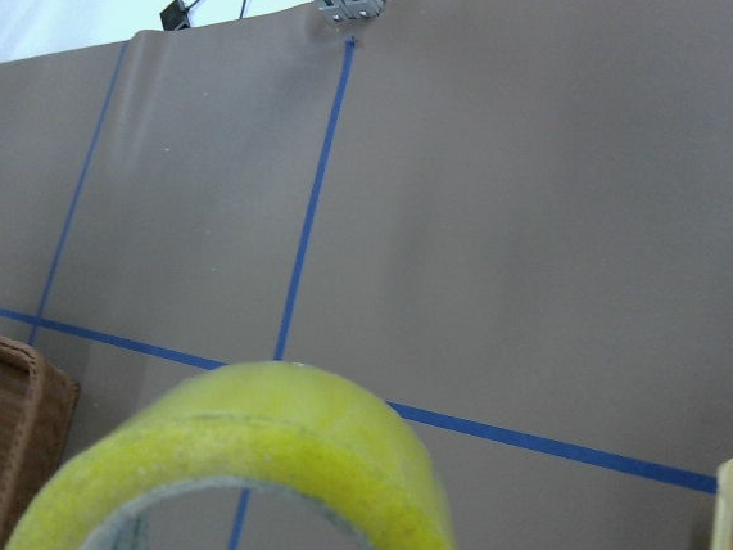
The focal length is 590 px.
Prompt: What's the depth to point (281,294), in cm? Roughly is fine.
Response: roughly 53 centimeters

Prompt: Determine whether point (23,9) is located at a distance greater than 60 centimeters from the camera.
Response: yes

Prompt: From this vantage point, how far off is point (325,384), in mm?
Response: roughly 127 millimeters

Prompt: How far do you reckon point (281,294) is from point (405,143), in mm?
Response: roughly 173 millimeters

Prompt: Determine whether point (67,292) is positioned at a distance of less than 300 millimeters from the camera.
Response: no

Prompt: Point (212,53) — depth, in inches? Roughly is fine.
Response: roughly 26 inches

